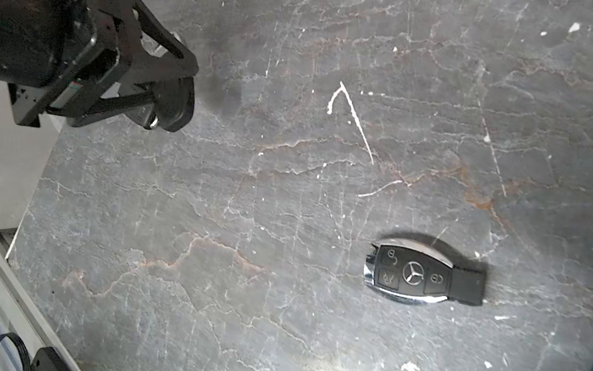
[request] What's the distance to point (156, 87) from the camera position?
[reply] Point (156, 87) sits about 31.3 cm away.
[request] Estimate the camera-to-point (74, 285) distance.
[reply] Maybe 42.7 cm.
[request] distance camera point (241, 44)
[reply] About 36.8 cm.
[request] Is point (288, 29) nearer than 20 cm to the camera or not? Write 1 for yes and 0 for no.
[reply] 0
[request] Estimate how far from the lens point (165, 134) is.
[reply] It's about 39.8 cm away.
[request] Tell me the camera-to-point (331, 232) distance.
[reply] It's roughly 28.0 cm from the lens.
